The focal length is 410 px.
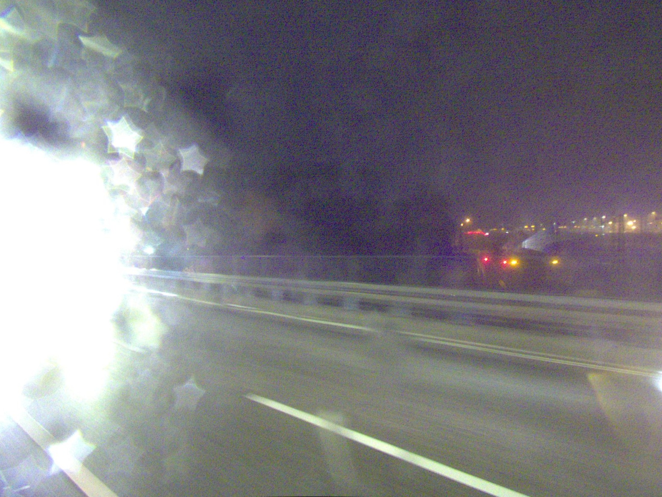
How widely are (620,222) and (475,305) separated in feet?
202

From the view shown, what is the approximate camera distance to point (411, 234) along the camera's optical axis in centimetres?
4824

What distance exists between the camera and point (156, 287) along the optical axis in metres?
16.3

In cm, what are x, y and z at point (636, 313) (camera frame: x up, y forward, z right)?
(-83, 560, 402)

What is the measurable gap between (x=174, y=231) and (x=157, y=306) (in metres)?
21.9

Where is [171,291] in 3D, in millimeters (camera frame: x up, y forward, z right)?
(-1530, 14971, -5859)

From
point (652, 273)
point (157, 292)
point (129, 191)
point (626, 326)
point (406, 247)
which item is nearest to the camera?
point (626, 326)

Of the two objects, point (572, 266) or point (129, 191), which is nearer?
point (572, 266)

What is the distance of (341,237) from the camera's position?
247 feet

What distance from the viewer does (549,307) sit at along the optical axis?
20.7 feet

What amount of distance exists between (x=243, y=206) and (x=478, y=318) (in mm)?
39030

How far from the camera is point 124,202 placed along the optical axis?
1662 inches

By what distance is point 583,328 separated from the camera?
6728mm

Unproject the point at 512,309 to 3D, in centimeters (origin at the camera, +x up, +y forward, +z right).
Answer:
(-94, 669, 287)

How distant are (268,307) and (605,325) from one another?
6.97m

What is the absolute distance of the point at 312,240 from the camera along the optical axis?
48670 mm

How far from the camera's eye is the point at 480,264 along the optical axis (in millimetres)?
10088

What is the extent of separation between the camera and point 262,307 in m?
10.5

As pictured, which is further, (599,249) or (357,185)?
(357,185)

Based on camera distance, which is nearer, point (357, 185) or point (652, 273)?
point (652, 273)

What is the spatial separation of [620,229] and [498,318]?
200ft

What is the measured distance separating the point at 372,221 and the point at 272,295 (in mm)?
51407

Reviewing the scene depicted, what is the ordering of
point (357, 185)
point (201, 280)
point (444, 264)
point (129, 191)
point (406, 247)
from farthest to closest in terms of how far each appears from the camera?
point (357, 185)
point (406, 247)
point (129, 191)
point (201, 280)
point (444, 264)
